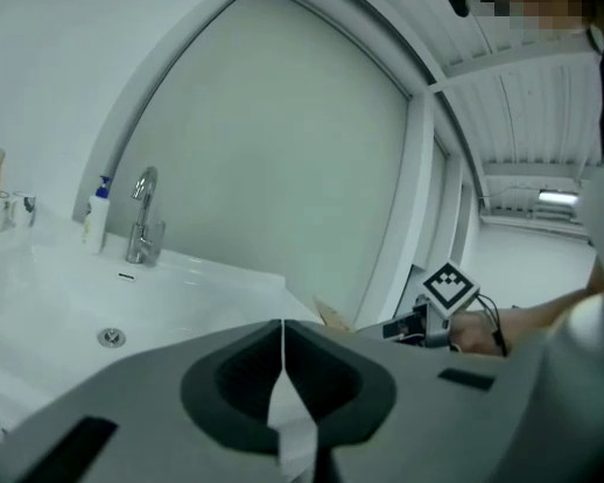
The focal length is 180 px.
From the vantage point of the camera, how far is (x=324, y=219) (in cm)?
93.5

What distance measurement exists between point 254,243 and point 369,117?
44.11 inches

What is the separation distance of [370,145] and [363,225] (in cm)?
54.2

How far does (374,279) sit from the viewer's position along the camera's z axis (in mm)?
1251

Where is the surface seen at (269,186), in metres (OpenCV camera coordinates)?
(-0.140, -0.247, 0.746)

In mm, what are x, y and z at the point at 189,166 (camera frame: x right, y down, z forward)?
(-428, -289, 561)

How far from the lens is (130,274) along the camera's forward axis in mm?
322

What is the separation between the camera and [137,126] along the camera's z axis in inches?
16.60

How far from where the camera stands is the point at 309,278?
0.94 meters

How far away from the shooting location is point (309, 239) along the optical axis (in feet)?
2.96

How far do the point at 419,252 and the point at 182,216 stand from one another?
2.00 meters

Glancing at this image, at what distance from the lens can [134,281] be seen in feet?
1.08

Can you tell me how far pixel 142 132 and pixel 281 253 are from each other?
0.79 metres

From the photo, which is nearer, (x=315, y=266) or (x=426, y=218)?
(x=315, y=266)

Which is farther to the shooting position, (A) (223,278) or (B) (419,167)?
(B) (419,167)

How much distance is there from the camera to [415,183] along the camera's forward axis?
3.795ft

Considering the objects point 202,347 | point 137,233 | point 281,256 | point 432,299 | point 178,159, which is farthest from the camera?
point 281,256

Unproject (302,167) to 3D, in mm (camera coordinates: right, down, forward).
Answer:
(6, -362, 816)

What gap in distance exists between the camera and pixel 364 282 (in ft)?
3.97

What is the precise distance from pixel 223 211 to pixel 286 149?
16.07 inches

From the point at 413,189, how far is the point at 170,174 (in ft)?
4.81

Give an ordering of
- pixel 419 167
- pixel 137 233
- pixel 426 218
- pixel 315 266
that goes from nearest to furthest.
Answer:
pixel 137 233 < pixel 315 266 < pixel 419 167 < pixel 426 218
